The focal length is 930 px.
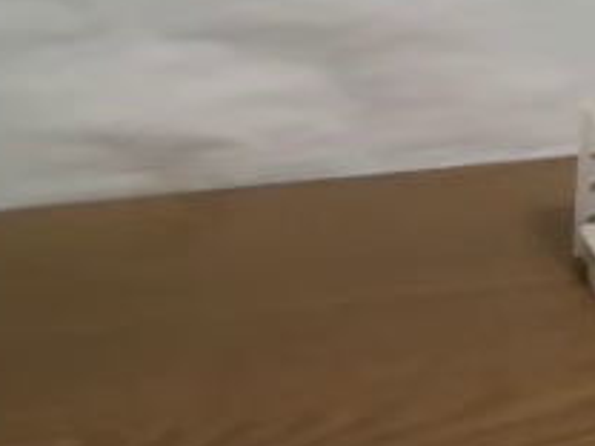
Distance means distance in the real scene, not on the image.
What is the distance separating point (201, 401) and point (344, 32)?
279 millimetres

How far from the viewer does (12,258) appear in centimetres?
57.9

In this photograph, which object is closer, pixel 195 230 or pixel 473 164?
pixel 195 230

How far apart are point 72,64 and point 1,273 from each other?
0.14m

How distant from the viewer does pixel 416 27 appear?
602 millimetres

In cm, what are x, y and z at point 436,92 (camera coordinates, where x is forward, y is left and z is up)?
(62.2, -9.4, 8.6)

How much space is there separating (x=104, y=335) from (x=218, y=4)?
226 millimetres

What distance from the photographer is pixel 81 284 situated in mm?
539

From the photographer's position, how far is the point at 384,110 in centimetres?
62.6

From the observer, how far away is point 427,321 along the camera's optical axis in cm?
46.9

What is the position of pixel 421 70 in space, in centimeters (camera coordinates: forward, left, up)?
(61.5, -8.3, 9.9)

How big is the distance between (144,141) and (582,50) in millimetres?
296

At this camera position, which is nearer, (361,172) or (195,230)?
(195,230)

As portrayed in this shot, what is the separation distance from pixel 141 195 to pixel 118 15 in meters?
0.12

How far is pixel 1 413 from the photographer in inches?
17.08

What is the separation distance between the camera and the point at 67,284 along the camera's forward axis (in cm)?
54.1

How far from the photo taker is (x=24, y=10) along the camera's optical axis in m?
0.59

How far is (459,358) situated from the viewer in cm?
43.7

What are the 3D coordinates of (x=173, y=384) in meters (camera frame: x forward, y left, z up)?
(0.442, 0.058, -0.078)

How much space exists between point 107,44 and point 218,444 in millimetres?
301
